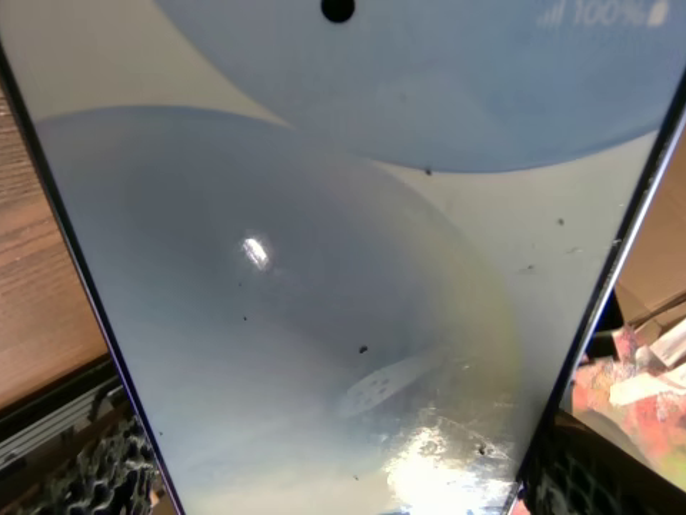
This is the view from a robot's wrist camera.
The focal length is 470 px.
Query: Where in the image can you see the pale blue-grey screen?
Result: [348, 272]
